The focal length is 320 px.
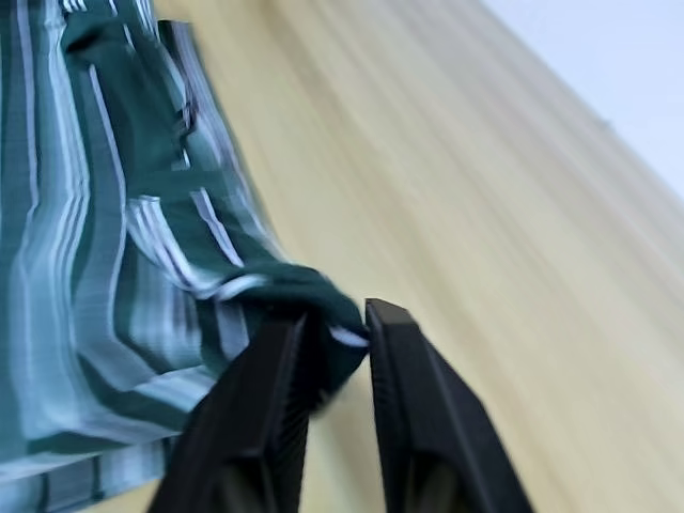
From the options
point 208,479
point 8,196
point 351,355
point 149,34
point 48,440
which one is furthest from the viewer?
point 149,34

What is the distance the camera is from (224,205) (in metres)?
0.19

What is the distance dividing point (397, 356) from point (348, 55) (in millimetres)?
386

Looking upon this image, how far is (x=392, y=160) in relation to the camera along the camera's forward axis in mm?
289

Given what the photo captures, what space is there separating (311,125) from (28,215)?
199 millimetres

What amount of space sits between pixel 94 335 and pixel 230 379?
0.372 feet

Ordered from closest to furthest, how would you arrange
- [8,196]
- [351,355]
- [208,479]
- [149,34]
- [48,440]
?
[208,479]
[351,355]
[48,440]
[8,196]
[149,34]

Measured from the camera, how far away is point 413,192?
0.906 ft

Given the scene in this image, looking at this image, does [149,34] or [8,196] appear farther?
[149,34]

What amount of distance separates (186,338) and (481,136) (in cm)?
36.2

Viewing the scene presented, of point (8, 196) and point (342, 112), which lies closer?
point (8, 196)

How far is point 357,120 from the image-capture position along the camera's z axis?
0.30 metres

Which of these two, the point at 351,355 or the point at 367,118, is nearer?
the point at 351,355

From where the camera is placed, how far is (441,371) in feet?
0.21

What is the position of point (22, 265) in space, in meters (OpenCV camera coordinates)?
(-0.143, -0.004, 0.144)

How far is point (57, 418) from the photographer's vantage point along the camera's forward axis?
0.12 meters

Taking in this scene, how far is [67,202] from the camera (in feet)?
0.53

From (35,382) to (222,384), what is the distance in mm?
117

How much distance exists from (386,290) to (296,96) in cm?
19.7

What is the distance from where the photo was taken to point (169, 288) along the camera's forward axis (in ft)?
0.51

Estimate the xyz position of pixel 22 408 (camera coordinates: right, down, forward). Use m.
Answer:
(-0.121, 0.051, 0.121)

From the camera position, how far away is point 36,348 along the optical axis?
13.2 centimetres

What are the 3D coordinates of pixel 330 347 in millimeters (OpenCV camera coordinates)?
(-3, 19, 87)
